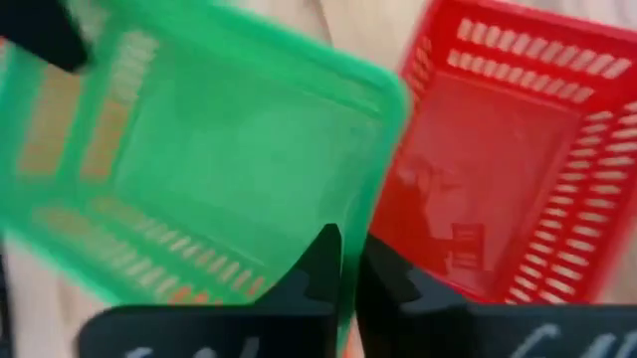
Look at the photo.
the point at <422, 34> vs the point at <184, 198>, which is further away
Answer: The point at <184, 198>
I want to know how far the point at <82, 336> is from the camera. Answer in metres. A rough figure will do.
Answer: Roughly 0.03 m
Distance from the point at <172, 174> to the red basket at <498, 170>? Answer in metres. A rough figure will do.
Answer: Roughly 0.19 m
